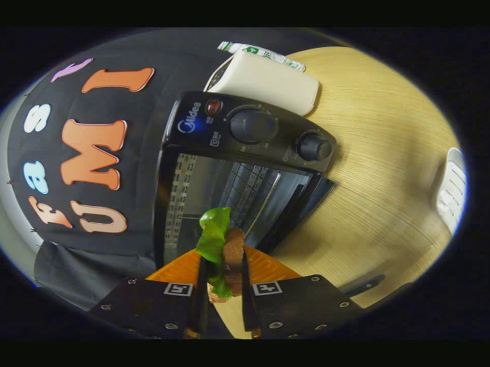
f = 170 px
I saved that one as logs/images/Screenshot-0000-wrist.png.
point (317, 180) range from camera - 19 cm
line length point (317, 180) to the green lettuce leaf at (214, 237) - 14 cm
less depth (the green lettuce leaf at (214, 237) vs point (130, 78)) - the green lettuce leaf at (214, 237)
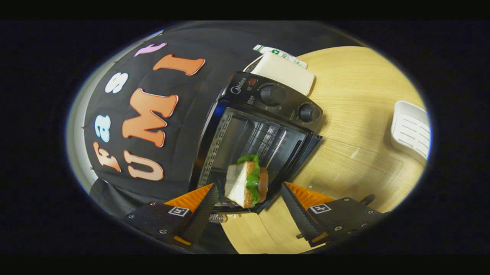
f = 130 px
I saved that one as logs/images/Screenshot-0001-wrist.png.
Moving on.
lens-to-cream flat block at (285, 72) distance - 23 cm
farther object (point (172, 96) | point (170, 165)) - point (170, 165)
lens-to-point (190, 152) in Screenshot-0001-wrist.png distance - 58 cm
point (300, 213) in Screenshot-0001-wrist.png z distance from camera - 8 cm
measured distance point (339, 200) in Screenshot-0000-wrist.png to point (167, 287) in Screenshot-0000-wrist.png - 19 cm
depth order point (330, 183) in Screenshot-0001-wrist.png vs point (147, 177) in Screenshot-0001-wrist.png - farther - point (147, 177) in Screenshot-0001-wrist.png
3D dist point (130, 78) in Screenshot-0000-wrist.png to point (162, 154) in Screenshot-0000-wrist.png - 51 cm
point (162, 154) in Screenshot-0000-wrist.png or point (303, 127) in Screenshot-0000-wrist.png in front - point (162, 154) in Screenshot-0000-wrist.png
